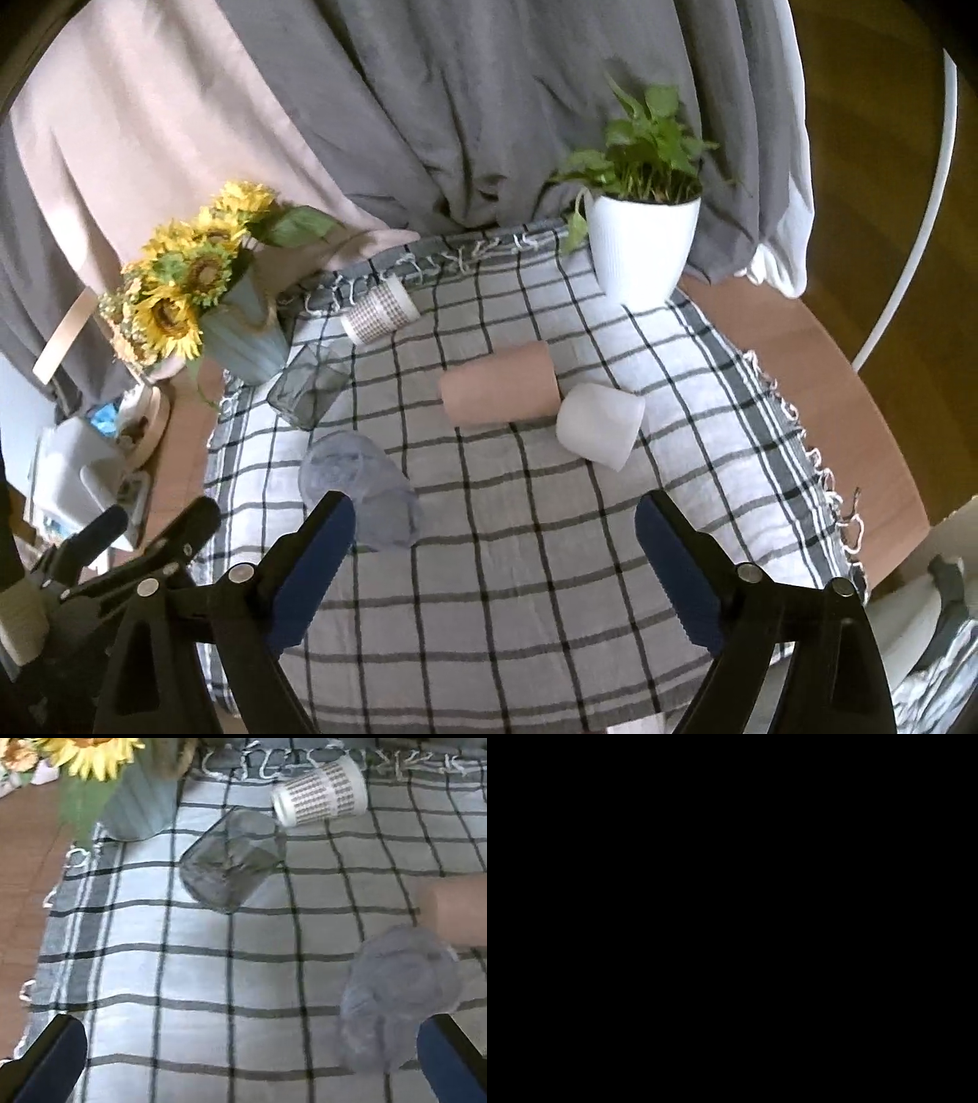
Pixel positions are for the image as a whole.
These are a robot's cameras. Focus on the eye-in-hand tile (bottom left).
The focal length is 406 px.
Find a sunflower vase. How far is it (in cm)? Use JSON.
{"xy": [138, 785], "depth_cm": 39.0}
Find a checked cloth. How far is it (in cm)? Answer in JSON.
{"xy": [230, 1088], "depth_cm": 28.6}
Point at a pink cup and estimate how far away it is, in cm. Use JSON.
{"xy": [481, 910], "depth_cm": 31.4}
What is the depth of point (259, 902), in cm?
39.8
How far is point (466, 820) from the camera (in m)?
0.47
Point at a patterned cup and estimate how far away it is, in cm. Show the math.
Pixel: (319, 793)
Edges: (313, 770), (324, 820)
Size in pixels = sqrt((324 - 313)^2 + (820 - 770)^2) = 51 px
Real size ≈ 5.8 cm
Distance from the camera = focal length * real size / size in pixels = 406 * 5.8 / 51 = 46.2 cm
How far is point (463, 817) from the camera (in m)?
0.47
